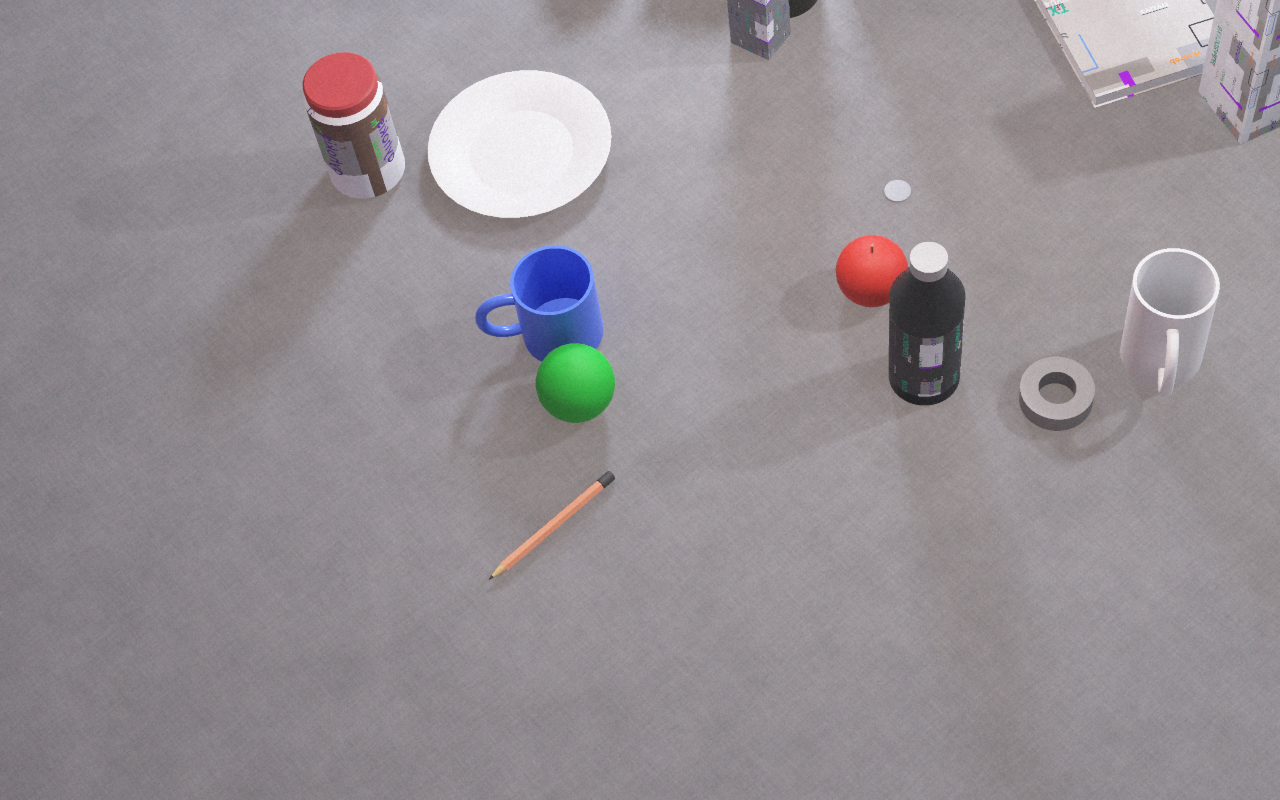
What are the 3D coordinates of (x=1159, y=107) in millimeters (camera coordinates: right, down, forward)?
(480, -270, 2002)

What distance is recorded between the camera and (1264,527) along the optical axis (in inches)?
69.78

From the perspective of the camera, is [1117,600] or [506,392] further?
[506,392]

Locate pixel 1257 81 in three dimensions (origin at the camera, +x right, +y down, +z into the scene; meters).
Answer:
(0.540, -0.279, 1.896)

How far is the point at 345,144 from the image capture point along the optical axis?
1.954m

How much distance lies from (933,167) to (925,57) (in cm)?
13.0

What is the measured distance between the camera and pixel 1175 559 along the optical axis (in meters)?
1.765

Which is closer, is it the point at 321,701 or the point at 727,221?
the point at 321,701

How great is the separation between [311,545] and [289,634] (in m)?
0.083

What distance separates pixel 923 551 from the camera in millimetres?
1789

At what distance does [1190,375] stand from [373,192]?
2.482 feet

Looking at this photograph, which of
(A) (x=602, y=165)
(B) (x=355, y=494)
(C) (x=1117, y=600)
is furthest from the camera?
(A) (x=602, y=165)

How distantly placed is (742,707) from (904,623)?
0.149 meters

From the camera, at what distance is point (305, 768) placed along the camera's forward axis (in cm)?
173.9

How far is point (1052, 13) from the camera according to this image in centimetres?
205.0

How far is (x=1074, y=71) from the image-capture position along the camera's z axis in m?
2.031

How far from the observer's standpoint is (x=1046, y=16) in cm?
206.5
